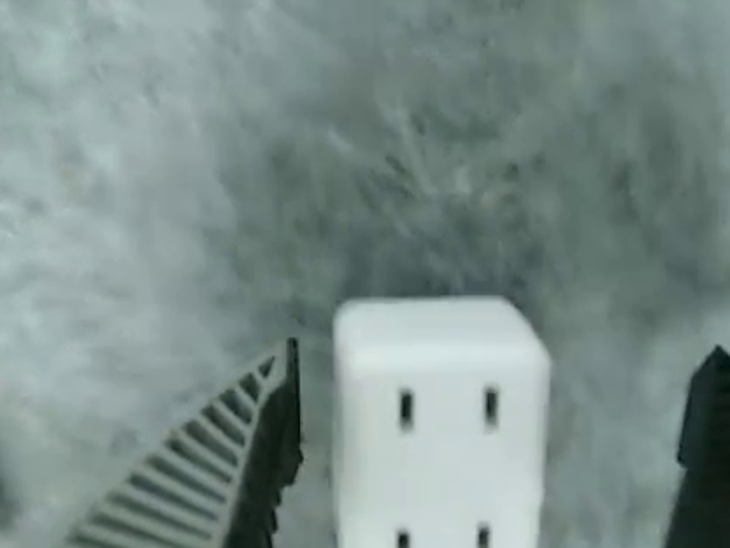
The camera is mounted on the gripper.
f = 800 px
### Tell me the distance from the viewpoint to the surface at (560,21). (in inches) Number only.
3.9

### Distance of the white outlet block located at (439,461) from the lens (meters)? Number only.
0.097

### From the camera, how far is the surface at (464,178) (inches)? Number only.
4.3

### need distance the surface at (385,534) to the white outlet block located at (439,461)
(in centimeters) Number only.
1.2

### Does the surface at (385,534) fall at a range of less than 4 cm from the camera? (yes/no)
No.

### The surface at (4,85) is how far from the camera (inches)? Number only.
4.0

